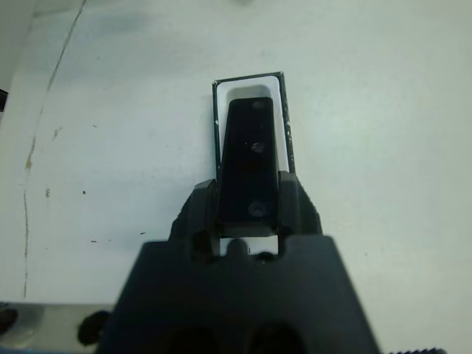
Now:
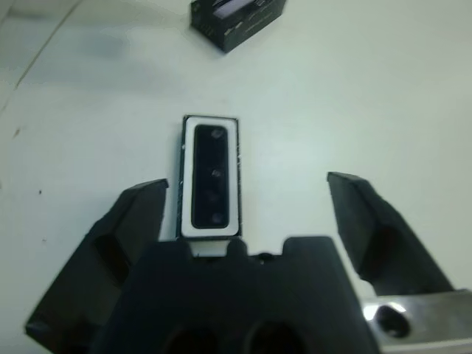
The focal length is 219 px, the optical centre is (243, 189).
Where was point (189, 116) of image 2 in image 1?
[220, 82]
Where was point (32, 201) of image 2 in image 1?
[77, 203]
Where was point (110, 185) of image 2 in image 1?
[147, 177]
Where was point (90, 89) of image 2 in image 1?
[115, 75]
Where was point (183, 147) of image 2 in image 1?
[216, 121]
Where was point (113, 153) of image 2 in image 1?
[145, 141]
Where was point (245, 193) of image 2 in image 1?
[301, 170]
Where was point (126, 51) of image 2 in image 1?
[145, 23]
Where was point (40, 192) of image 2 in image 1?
[83, 191]
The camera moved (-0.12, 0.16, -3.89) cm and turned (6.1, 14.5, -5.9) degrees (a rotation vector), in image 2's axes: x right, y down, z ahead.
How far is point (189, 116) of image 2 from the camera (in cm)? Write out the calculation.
Match in image 1: (220, 82)
Lens distortion: small
With the camera's turn undone = (220, 82) rotated by (-6.1, -14.5, 5.9) degrees = (174, 100)
Disparity in y = 100 - 116 = -16 px
Pixels from centre = 100 - 189 = -89 px
Depth = (focal length × move down - pixels from centre × move ahead) / disparity = (219 × 0.16 - (-89) × (-3.89)) / (-16) = (35.04 - 346.21) / (-16) = -311.17 / (-16) = 19.4 cm
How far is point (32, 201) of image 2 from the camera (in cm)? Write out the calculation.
Match in image 1: (77, 203)
Lens distortion: small
With the camera's turn undone = (77, 203) rotated by (-6.1, -14.5, 5.9) degrees = (-39, 208)
Disparity in x = -39 - 32 = -71 px
Pixels from centre = -39 - 243 = -282 px
Depth = (focal length × move right - pixels from centre × move ahead) / disparity = (219 × (-0.12) - (-282) × (-3.89)) / (-71) = (-26.28 - 1096.98) / (-71) = -1123.26 / (-71) = 15.8 cm
